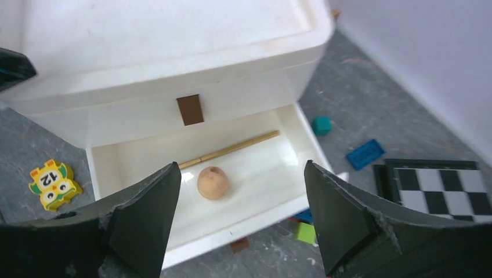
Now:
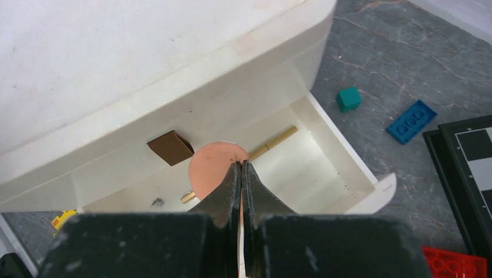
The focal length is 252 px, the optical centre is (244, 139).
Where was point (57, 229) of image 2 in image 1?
[34, 179]
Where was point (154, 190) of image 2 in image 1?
[148, 156]
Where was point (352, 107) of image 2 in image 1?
[323, 132]
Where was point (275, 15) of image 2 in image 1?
[289, 35]
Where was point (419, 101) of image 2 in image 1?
[373, 139]
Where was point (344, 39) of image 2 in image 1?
[326, 80]
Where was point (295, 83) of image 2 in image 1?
[290, 87]
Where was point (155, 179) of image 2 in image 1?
[151, 147]
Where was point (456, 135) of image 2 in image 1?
[395, 169]
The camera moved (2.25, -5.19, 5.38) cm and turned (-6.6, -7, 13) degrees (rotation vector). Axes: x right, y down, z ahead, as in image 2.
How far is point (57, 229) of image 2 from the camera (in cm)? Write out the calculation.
Match in image 1: (34, 179)
Lens distortion: small
Corrected for the turn = (34, 179) rotated by (6.6, 7, -13) degrees = (94, 186)
Shift in y = 186 - 229 = -43 px
Pixels from centre = 186 - 139 = 47 px
Depth = (focal length · move down - pixels from centre · move ahead) / shift = (252 · (-5.19) - 47 · 5.38) / (-43) = (-1307.88 - 252.86) / (-43) = -1560.74 / (-43) = 36.3 cm
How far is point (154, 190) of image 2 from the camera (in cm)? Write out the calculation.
Match in image 1: (148, 156)
Lens distortion: small
Corrected for the turn = (148, 156) rotated by (6.6, 7, -13) degrees = (185, 144)
Shift in y = 144 - 190 = -46 px
Pixels from centre = 144 - 139 = 5 px
Depth = (focal length · move down - pixels from centre · move ahead) / shift = (252 · (-5.19) - 5 · 5.38) / (-46) = (-1307.88 - 26.9) / (-46) = -1334.78 / (-46) = 29.0 cm
